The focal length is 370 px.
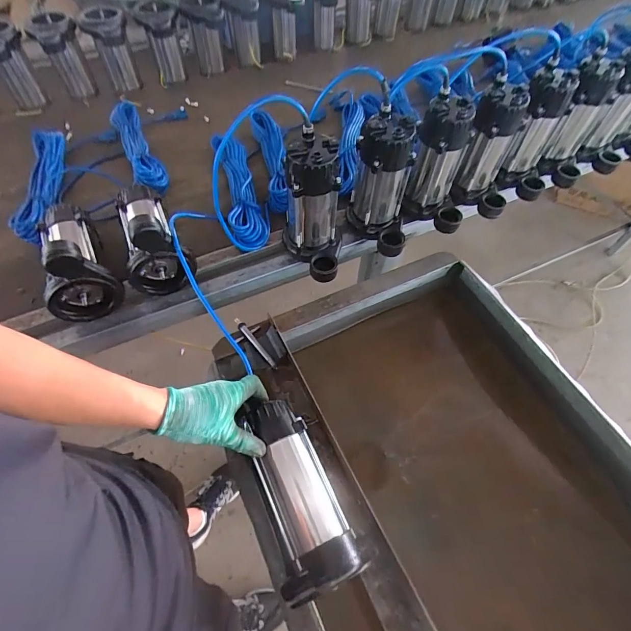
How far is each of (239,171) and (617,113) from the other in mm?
926

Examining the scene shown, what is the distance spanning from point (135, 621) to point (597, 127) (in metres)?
1.27

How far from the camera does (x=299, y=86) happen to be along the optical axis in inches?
49.76

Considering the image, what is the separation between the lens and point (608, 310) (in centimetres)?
170.2

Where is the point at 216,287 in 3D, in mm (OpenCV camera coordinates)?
(-198, -57, 750)

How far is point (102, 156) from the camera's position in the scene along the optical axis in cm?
91.9

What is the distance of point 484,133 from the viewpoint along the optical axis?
776 millimetres

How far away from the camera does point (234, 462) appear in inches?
21.66

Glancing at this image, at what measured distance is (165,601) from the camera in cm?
36.5

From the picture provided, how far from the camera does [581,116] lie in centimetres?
85.9

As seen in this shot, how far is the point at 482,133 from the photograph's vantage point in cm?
77.4

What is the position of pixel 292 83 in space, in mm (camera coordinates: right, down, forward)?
(-78, -775, 1247)

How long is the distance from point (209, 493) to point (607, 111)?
151.5 centimetres

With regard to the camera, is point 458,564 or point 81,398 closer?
point 81,398

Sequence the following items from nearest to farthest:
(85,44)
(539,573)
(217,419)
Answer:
(217,419), (539,573), (85,44)

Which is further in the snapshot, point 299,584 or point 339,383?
point 339,383

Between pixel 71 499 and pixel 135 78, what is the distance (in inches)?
50.30

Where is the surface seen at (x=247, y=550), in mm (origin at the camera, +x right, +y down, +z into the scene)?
(-220, 760, 1204)

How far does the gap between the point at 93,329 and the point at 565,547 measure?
95.5 cm

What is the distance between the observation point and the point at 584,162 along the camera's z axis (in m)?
1.00

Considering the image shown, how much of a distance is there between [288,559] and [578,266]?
2.14 metres

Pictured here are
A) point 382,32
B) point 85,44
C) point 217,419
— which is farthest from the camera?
point 382,32

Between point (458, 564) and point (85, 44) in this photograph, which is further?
point (85, 44)
